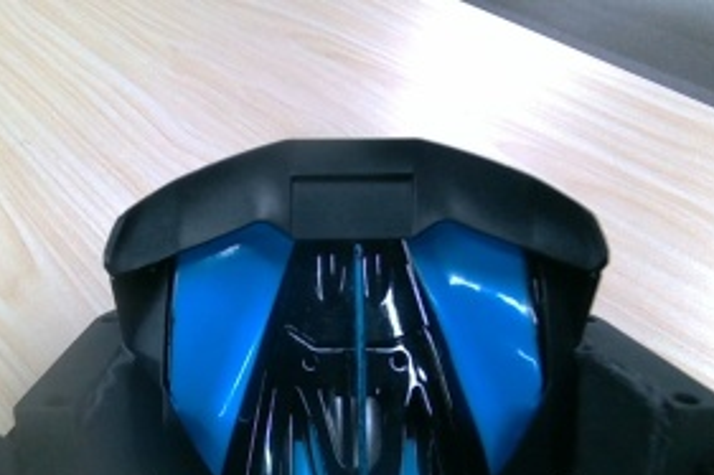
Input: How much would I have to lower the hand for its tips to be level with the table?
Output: 0.114m
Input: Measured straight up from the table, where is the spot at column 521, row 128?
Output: 0.000m
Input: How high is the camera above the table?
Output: 0.212m
